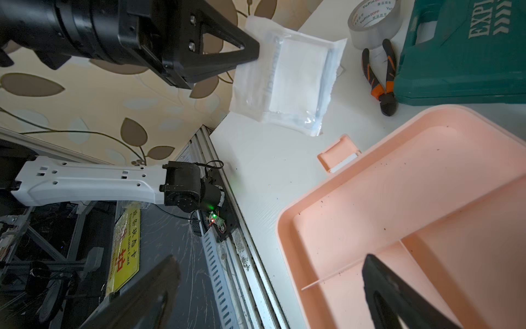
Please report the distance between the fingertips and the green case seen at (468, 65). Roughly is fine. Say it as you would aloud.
Thirty-four centimetres.
